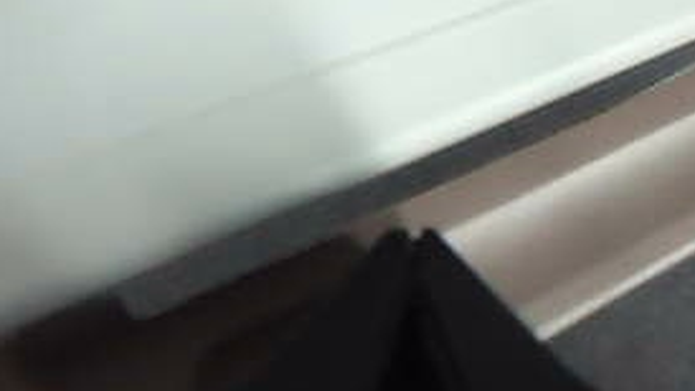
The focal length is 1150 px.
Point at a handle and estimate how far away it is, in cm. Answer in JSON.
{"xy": [643, 189], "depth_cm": 16.9}
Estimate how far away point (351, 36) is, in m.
0.142
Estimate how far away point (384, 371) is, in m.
0.100
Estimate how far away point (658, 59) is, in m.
0.182
